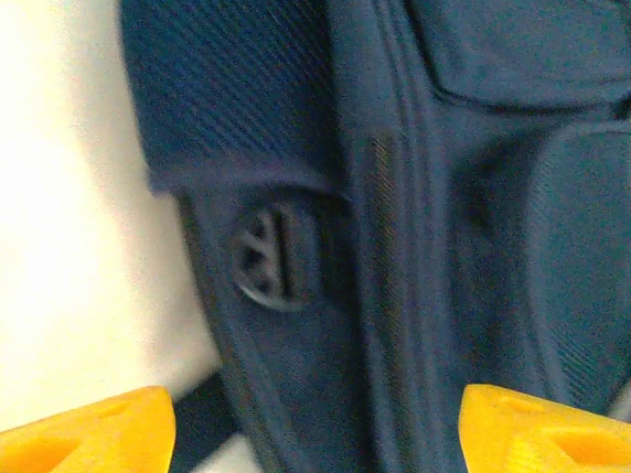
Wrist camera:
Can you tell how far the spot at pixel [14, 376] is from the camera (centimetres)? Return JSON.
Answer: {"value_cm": 12.1}
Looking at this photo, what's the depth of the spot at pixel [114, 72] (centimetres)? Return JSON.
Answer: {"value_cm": 13.8}
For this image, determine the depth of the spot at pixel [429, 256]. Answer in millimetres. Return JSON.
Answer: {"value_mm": 119}
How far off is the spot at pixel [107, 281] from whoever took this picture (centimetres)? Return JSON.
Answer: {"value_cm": 13.6}
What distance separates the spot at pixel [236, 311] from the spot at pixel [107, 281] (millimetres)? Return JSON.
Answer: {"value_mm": 48}
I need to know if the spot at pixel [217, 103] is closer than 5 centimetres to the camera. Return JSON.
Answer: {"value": false}
